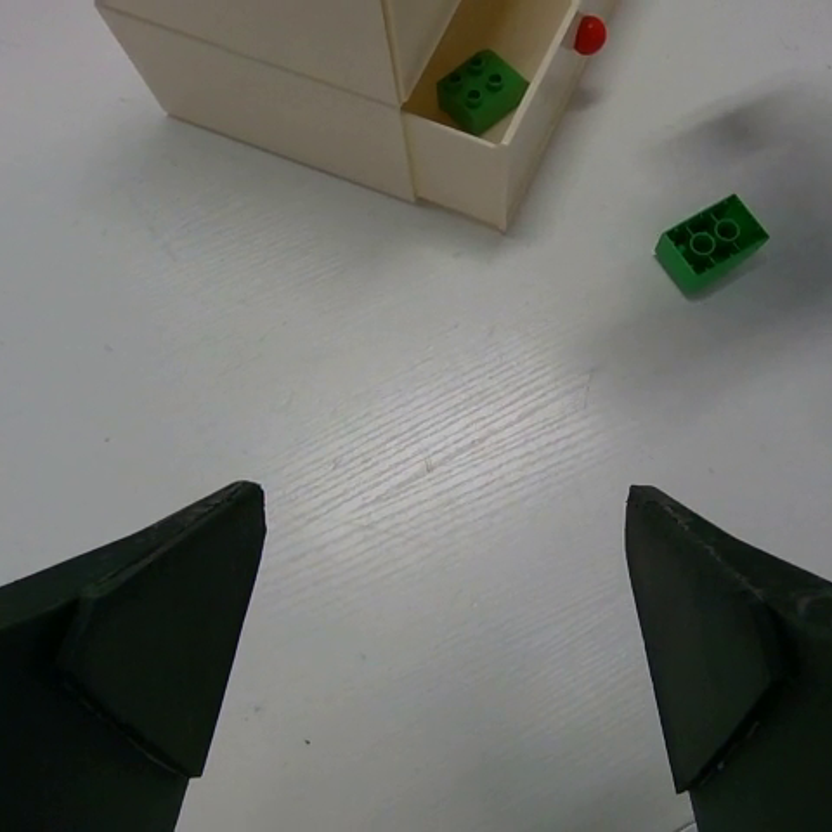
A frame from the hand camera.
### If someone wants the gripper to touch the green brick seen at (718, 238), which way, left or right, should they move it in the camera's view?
right

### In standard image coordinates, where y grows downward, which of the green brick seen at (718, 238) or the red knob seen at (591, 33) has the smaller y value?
the red knob

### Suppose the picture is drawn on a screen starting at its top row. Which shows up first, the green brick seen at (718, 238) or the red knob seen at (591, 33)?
the red knob

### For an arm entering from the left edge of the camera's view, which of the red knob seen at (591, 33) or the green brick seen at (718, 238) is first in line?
the red knob

